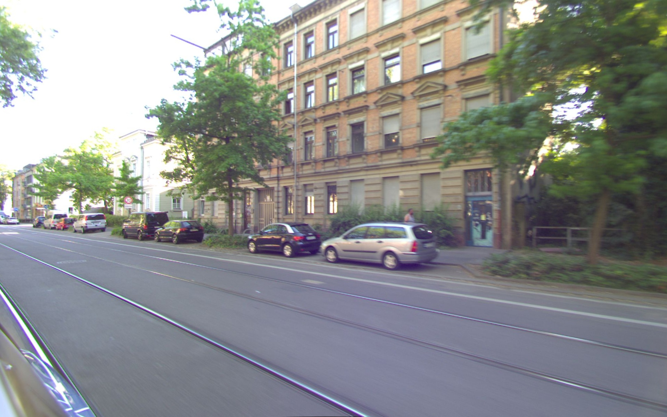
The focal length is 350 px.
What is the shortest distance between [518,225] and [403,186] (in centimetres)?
565

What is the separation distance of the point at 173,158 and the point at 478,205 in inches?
1153

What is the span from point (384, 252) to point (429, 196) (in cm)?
760

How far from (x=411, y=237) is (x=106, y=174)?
166 feet

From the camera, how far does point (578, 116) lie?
8.71 m

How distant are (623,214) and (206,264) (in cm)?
1533

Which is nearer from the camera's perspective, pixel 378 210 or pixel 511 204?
pixel 511 204

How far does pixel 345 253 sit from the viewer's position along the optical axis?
1216 centimetres

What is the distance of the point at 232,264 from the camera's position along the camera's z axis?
37.8 ft

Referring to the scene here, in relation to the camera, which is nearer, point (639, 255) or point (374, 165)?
point (639, 255)

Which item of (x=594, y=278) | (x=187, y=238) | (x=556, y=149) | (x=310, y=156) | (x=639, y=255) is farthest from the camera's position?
(x=310, y=156)

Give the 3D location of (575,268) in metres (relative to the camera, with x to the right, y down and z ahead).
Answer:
(6.13, 1.47, 8.58)

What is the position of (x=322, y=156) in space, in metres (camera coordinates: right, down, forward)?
(-0.39, -3.17, 22.24)

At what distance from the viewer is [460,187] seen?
16.3 m

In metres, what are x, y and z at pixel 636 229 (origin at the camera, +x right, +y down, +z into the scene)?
(10.74, 0.74, 12.08)

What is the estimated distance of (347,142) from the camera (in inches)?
825

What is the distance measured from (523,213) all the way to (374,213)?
6.73 meters

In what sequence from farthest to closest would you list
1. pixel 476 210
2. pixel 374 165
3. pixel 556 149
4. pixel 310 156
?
pixel 310 156
pixel 374 165
pixel 476 210
pixel 556 149

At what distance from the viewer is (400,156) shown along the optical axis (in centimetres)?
1844

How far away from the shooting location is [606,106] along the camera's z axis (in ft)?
26.0

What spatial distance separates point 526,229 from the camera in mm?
15182

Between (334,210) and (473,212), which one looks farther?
(334,210)

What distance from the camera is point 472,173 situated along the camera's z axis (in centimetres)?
1738
